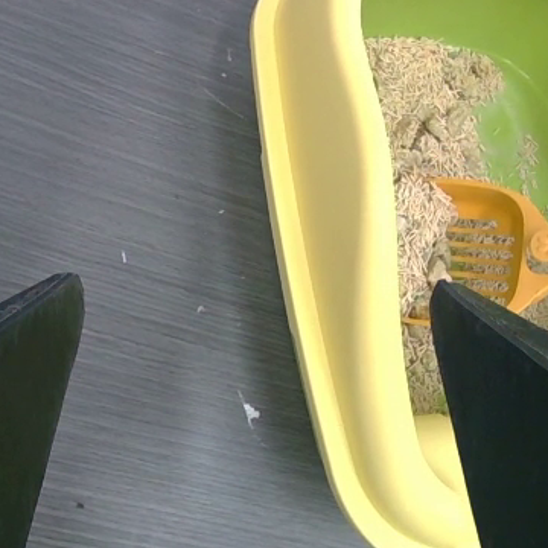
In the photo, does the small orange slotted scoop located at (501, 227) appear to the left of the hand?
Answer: No.
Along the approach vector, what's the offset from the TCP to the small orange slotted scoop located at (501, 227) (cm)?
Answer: Approximately 15.8 cm.
